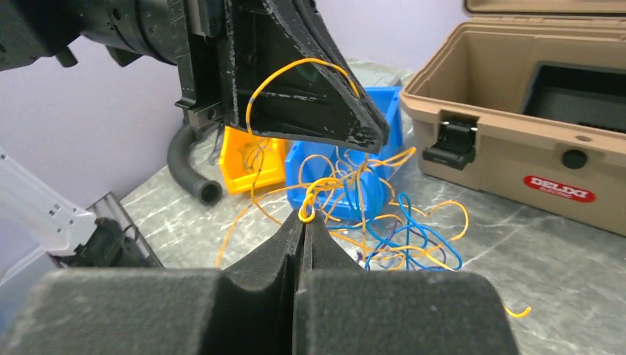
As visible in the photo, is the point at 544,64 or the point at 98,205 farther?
the point at 98,205

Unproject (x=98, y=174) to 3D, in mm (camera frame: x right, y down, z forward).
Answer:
(-524, -3, 756)

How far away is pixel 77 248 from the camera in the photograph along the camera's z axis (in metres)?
0.465

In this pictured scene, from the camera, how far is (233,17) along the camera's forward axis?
0.146 metres

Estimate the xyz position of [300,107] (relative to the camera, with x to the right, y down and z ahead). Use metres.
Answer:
(-0.010, -0.037, 0.174)

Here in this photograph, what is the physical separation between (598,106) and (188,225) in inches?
28.74

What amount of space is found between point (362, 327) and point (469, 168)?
507 mm

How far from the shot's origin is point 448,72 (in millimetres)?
534

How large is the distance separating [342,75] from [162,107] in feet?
2.502

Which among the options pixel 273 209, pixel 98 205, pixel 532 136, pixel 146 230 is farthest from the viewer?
pixel 98 205

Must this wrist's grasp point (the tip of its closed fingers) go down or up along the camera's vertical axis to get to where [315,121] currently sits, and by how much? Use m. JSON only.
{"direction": "up", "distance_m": 0.048}

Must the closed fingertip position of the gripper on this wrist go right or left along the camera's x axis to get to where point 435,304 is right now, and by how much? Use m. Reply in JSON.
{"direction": "right", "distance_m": 0.017}

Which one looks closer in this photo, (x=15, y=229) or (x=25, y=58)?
(x=25, y=58)

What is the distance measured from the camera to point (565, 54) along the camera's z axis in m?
0.475

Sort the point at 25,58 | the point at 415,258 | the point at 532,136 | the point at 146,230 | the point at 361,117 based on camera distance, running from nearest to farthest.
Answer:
1. the point at 361,117
2. the point at 25,58
3. the point at 532,136
4. the point at 415,258
5. the point at 146,230

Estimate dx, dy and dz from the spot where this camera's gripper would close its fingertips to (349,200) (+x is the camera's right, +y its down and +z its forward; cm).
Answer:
(5.3, 1.8, 34.1)

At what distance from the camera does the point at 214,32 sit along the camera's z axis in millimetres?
146

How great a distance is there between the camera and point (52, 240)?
44.2 cm

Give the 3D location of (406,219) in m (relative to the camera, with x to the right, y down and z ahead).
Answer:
(0.143, 0.070, 0.522)

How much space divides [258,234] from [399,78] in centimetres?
45.9

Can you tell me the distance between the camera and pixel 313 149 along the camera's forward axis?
1.923 feet

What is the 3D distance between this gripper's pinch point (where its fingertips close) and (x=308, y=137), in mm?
49

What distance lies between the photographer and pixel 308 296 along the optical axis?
0.107ft

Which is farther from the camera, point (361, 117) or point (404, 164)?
point (404, 164)

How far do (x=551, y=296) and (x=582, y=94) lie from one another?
1.018 feet

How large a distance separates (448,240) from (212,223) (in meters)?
0.432

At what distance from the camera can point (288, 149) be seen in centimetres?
71.3
